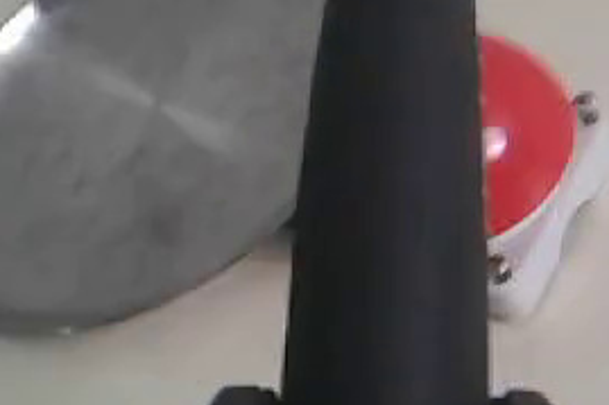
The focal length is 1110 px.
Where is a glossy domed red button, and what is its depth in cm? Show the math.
Position in the image: (526, 114)
Opposite edges: (524, 51), (532, 211)
Apparent span = sqrt((532 - 524)**2 + (211 - 51)**2) = 160 px
Real span ~ 5.2 cm
Depth = focal length * real span / apparent span = 1110 * 5.2 / 160 = 36.1 cm
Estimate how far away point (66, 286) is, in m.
0.479
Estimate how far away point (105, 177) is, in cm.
51.2
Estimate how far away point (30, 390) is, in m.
0.463
